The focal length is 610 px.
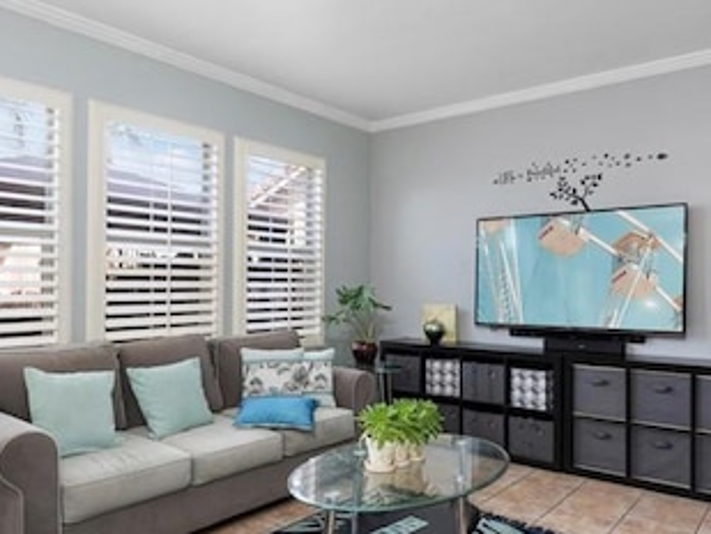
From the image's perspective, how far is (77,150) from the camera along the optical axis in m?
3.41

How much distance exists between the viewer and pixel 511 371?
424 centimetres

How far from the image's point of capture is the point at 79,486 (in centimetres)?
241

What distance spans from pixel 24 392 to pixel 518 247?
10.9 ft

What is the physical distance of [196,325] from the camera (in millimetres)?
4032

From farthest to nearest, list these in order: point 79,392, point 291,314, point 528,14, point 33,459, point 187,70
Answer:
point 291,314 > point 187,70 > point 528,14 > point 79,392 > point 33,459

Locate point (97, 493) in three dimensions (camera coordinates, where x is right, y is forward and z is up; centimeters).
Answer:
(-106, 245, -93)

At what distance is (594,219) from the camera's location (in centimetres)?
418

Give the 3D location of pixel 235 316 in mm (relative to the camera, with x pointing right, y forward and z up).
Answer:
(-845, 4246, -353)

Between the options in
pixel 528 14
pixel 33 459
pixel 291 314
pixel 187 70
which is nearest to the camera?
pixel 33 459

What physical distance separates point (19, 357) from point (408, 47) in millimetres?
2791

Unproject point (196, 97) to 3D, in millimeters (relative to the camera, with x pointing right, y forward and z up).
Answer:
(-1053, 4041, 1109)

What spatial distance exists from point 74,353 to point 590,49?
3472mm

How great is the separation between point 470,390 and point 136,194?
2636mm

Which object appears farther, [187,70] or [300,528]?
[187,70]

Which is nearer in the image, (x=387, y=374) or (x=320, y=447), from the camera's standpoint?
(x=320, y=447)

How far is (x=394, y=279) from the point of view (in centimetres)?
533

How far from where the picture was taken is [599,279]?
4.13m

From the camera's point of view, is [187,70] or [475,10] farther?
[187,70]

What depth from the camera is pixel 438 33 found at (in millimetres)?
3599

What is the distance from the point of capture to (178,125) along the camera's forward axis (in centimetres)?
391

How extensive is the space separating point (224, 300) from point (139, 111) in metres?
1.33

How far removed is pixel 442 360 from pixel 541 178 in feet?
5.01
